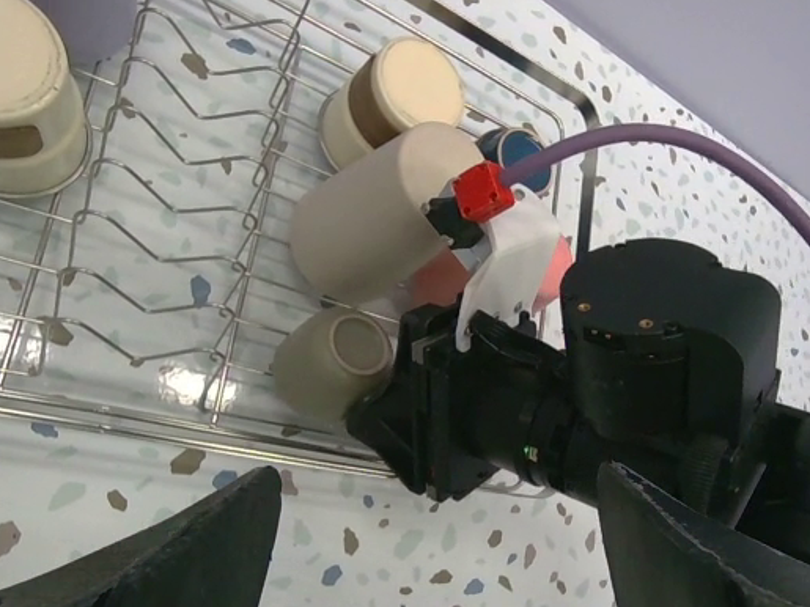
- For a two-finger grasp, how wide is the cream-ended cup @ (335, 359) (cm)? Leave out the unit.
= 7.5
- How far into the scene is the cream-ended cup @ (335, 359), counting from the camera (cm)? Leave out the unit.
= 35.3
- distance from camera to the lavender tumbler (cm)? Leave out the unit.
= 32.1
